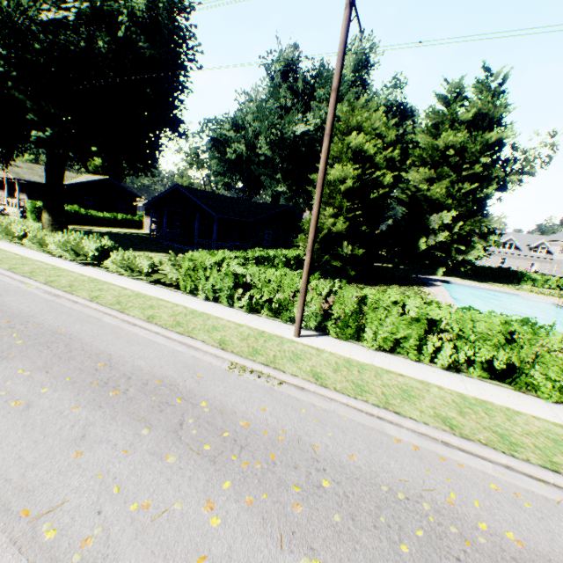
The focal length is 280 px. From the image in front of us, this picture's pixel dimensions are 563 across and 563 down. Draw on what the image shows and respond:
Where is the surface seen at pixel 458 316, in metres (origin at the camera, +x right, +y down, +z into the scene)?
(4.75, 0.93, 7.55)

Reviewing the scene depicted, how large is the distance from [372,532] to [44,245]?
20277mm

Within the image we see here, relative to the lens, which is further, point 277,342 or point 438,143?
point 438,143

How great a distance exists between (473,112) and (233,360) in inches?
1636

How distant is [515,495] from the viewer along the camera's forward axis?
13.5 ft

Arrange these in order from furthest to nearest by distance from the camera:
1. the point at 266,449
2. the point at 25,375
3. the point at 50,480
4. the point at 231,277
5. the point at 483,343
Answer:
the point at 231,277
the point at 483,343
the point at 25,375
the point at 266,449
the point at 50,480

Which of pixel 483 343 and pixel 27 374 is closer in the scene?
pixel 27 374

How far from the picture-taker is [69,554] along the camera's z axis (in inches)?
106

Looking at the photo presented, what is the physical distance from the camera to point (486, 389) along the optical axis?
7.05 meters

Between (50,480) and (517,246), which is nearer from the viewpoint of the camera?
(50,480)

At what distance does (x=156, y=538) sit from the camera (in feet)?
9.59

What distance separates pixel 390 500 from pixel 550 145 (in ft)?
135

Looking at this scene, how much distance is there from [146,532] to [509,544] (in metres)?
4.23

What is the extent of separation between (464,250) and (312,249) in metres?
33.5

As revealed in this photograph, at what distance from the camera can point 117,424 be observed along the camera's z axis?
437 cm

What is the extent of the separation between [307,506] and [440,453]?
2.68m

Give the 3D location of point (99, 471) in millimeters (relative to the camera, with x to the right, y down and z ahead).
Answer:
(-2306, 2407, 3574)

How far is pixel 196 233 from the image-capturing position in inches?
1029

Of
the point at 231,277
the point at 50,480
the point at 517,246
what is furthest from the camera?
the point at 517,246

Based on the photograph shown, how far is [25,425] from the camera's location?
4.11m

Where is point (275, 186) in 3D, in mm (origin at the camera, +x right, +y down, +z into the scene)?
(-792, -13213, 38969)

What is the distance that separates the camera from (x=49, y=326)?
729 centimetres

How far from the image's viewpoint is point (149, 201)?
2914 cm
